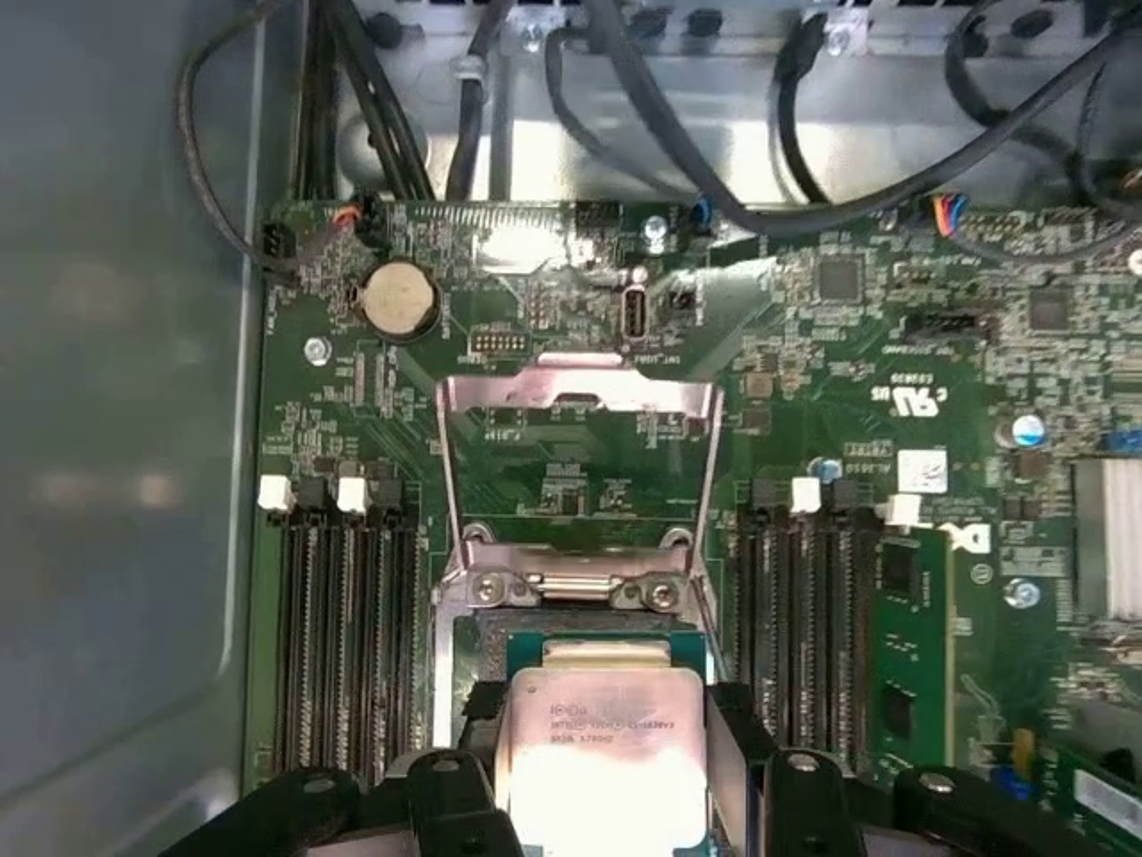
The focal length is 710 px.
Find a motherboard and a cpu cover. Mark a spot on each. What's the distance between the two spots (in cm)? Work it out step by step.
Motherboard: pixel (839, 357), depth ≈ 19.6 cm
Cpu cover: pixel (582, 379), depth ≈ 19.3 cm
Difference across the image ≈ 7.1 cm
Depth difference = 19.6 − 19.3 = 0.3 cm
Straight-line distance = √(difference across the image² + depth difference²) = √(7.1² + 0.3²) = 7.1 cm
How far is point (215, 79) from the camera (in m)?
0.176
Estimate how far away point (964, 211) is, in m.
0.197
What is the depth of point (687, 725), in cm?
15.5
